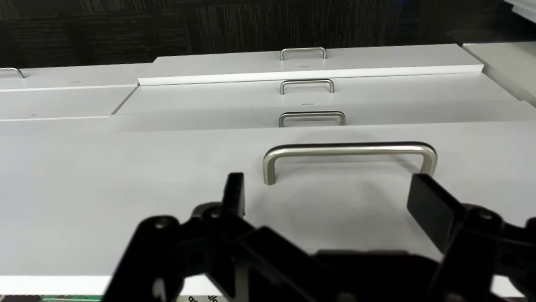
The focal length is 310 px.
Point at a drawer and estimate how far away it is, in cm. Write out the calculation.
Position in the image: (419, 59)
Endpoints: (146, 70), (473, 58)
Span in pixels = sqrt((473 - 146)^2 + (70 - 58)^2) = 327 px
Physical span: about 77.8 cm
Depth = focal length * physical span / span in pixels = 310 * 77.8 / 327 = 73.8 cm
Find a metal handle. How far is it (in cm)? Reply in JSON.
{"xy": [293, 82], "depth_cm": 63.6}
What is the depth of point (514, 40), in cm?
90.4
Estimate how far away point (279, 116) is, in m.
0.56
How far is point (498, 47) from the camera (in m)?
0.77
